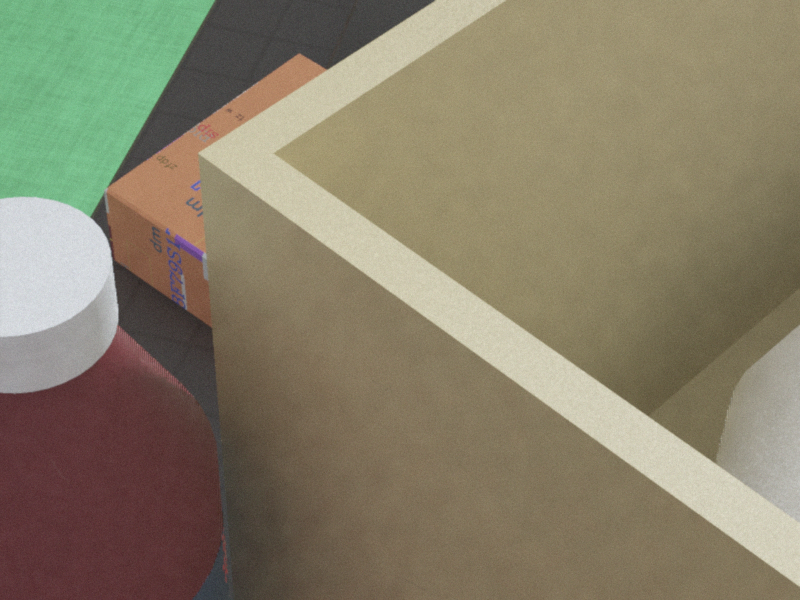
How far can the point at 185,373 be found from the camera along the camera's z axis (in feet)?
1.717

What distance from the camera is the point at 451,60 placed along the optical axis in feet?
1.165

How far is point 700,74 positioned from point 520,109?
0.064 metres

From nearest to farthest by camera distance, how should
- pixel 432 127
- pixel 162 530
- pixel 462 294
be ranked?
pixel 462 294 < pixel 162 530 < pixel 432 127

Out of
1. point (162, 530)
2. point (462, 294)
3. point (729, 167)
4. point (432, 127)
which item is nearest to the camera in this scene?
point (462, 294)

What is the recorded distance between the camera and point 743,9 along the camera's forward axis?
42.9 cm

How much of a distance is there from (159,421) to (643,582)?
8.7 centimetres

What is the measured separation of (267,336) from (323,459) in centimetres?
2.5

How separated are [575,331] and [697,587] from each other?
164 mm

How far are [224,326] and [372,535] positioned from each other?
45 mm

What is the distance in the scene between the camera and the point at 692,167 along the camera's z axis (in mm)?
452

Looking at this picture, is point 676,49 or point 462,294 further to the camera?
point 676,49

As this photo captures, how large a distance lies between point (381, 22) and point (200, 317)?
0.401 feet

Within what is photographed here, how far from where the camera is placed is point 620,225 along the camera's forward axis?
0.441 m

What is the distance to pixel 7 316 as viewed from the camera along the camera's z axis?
1.018ft

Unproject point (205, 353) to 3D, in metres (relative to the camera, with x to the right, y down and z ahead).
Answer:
(-0.050, 0.014, 0.528)

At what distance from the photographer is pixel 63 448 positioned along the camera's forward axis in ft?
1.069

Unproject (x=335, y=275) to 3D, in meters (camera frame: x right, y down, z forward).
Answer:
(-0.010, -0.004, 0.319)

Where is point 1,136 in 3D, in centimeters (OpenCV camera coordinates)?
(-36.0, -14.8, 185.8)

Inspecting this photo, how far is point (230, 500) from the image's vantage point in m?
0.395

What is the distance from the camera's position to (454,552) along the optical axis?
33.9cm

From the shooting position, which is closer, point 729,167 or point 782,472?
point 782,472

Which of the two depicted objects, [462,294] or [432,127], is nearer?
[462,294]
